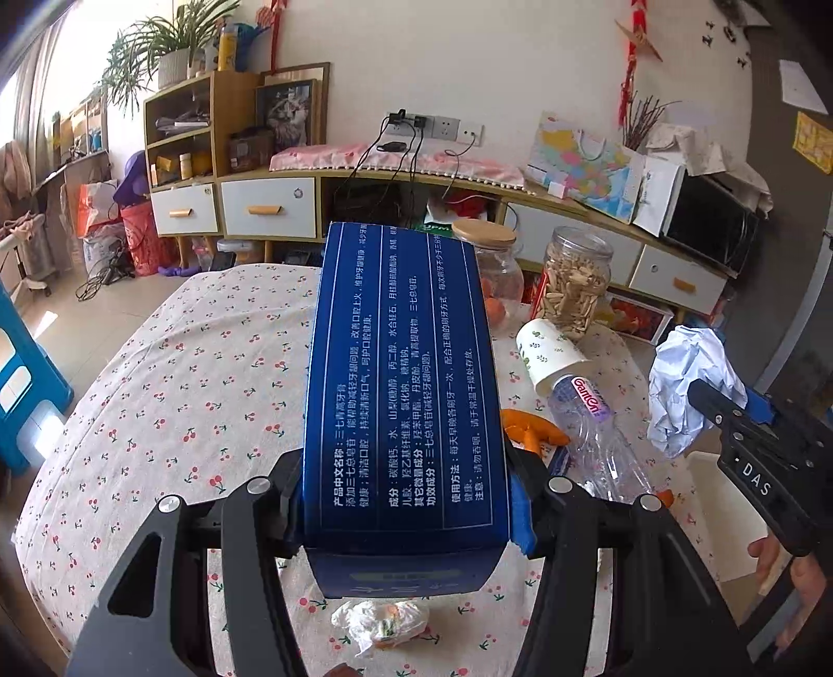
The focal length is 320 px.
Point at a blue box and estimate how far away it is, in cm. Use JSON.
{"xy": [406, 375], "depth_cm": 9.6}
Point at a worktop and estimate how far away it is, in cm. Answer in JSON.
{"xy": [172, 375], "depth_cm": 30.2}
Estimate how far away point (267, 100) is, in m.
0.87
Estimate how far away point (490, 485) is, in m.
0.08
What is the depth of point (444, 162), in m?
0.81
